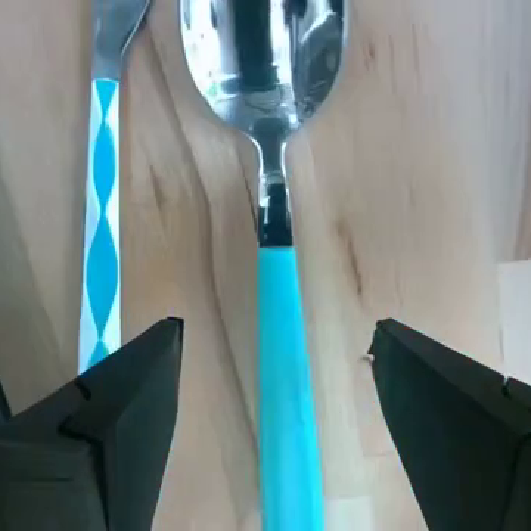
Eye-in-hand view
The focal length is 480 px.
**Question:** Shifting my gaze from the striped-handled knife seen at (105, 68) to the spoon seen at (263, 44) in this shot, do my eyes move right or left?
**Answer:** right

**Question:** To stack the spoon seen at (263, 44) on top of the striped-handled knife seen at (105, 68), which way across the picture must the spoon seen at (263, 44) be moved, right or left?
**Answer:** left

